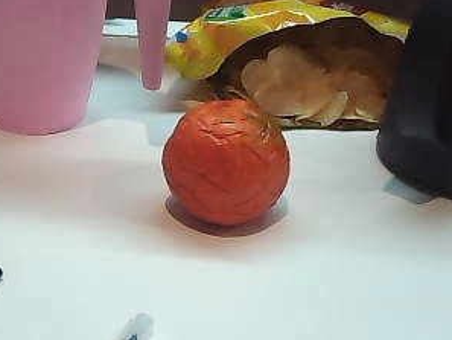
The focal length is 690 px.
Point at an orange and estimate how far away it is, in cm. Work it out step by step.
Location: (226, 153)
Opposite edges: (163, 162), (288, 162)
Apparent size = 288 − 163 = 125 px
Actual size ≈ 7.1 cm
Distance = focal length × actual size ÷ apparent size = 690 × 7.1 ÷ 125 = 39.2 cm
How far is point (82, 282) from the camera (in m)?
0.37
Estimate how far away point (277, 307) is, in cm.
34.9
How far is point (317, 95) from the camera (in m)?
0.53
